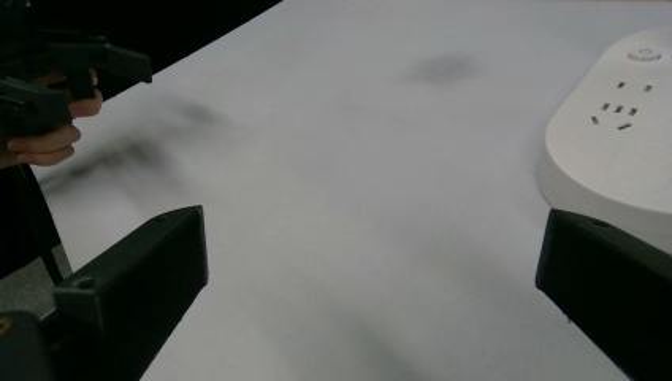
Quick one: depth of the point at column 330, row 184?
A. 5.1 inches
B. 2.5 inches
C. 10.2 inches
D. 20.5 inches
C.

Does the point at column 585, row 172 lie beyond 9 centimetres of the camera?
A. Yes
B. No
A.

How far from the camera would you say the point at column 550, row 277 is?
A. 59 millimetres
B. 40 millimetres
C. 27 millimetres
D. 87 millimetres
D.

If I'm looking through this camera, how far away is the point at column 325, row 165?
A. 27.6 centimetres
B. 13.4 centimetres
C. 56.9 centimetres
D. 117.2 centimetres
A.

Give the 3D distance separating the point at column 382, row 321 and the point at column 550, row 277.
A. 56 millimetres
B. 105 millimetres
B.

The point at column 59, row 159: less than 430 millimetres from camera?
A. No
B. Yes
B.

